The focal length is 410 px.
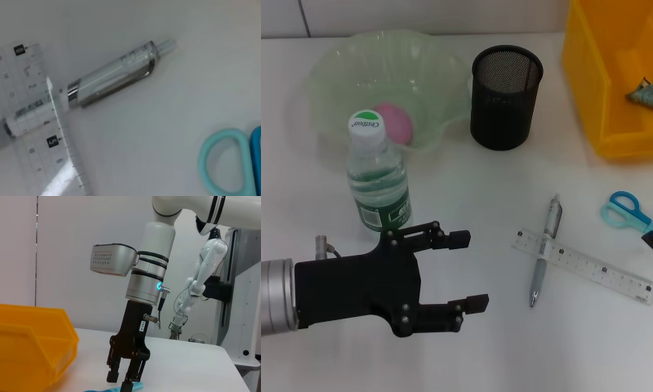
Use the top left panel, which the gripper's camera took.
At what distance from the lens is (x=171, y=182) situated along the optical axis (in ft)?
0.673

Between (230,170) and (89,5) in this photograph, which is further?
(89,5)

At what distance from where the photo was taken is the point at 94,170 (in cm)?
21.1

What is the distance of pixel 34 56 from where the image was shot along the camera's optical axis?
0.229 meters

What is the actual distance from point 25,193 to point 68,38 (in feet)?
0.272

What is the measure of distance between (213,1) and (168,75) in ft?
0.166

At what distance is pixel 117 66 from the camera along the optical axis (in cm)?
21.6

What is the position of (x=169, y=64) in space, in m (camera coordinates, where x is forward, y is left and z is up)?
(0.219, -0.021, 0.018)

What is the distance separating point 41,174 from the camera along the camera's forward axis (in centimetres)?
21.3

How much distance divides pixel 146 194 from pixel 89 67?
73 millimetres

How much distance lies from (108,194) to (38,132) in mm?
47

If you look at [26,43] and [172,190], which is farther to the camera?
[26,43]

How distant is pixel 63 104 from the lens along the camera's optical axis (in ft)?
0.719

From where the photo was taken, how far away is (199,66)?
217 millimetres

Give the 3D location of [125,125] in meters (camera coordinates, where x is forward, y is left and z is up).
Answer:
(0.214, 0.003, -0.014)

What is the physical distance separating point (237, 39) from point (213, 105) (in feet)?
0.129

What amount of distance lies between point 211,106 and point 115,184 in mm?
62

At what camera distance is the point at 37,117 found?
0.715 feet

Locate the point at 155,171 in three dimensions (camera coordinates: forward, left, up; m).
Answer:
(0.207, -0.012, -0.036)

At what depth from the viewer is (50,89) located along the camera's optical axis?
0.222 metres
